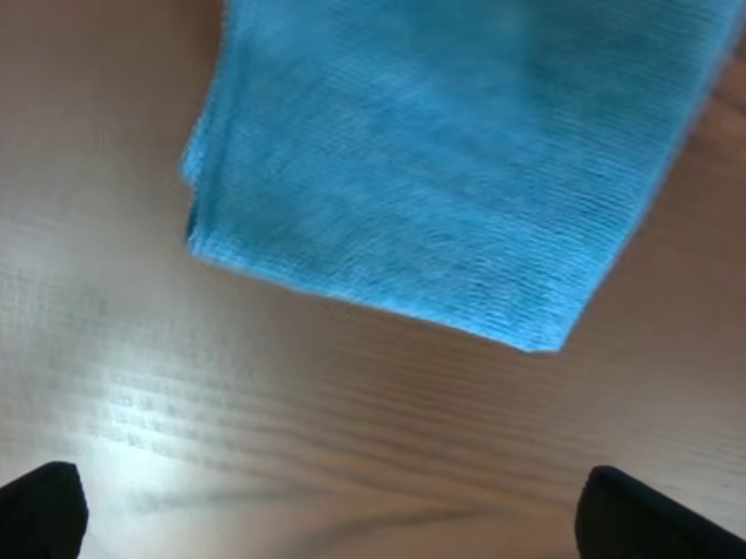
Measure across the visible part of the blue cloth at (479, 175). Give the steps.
Real size ~ 15.4 cm
Edge pixels: (185, 175), (663, 175)
Size in pixels = 663 - 185 = 478 px
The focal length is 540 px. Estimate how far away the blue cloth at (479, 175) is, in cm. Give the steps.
Distance from the camera = focal length * real size / size in pixels = 540 * 15.4 / 478 = 17.4 cm
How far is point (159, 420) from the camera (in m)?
0.213
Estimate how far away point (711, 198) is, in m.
0.214
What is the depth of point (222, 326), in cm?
20.4
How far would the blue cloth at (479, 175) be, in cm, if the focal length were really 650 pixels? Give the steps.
Distance from the camera = focal length * real size / size in pixels = 650 * 15.4 / 478 = 20.9 cm
